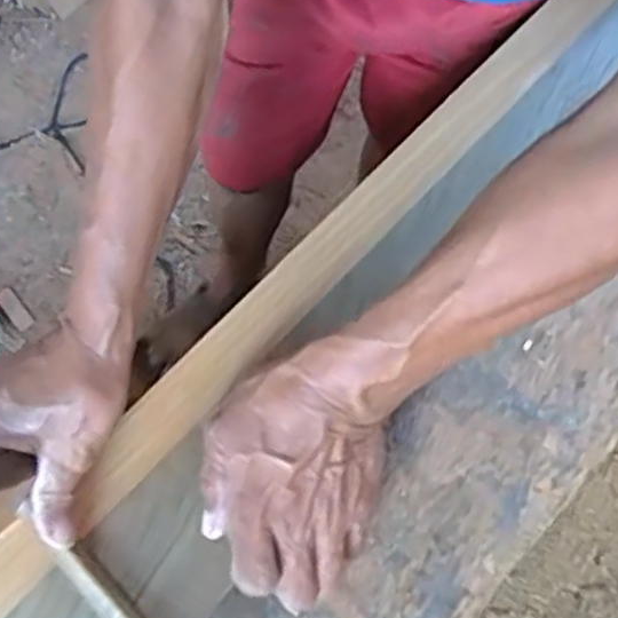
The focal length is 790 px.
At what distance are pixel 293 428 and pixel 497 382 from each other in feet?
0.545

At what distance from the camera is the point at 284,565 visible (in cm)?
46.7

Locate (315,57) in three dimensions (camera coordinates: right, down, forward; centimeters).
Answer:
(0.6, -23.2, 71.1)

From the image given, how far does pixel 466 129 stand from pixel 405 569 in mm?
299

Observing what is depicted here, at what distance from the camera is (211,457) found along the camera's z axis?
1.564 feet

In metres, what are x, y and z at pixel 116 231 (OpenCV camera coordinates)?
(-0.108, -0.043, 0.431)

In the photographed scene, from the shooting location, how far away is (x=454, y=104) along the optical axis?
0.586 metres

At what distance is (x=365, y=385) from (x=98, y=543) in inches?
7.36

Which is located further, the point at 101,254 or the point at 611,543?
the point at 611,543

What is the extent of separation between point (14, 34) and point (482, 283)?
1279 millimetres

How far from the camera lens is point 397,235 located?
1.796 feet

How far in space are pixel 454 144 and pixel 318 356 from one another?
0.692 feet

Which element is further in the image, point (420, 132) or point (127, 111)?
point (420, 132)

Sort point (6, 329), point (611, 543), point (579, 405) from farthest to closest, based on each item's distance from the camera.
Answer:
point (6, 329)
point (611, 543)
point (579, 405)

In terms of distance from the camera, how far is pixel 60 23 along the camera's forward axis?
136.8cm

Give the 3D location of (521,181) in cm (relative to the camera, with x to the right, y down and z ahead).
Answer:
(10.5, -6.5, 40.8)

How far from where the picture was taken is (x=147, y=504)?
1.604ft

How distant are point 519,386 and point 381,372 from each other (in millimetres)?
150

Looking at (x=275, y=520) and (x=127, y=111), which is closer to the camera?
(x=127, y=111)

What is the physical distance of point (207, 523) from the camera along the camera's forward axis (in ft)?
1.567

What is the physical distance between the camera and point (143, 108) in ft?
1.386

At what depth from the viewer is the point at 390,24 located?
63.4cm

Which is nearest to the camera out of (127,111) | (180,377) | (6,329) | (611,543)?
(127,111)
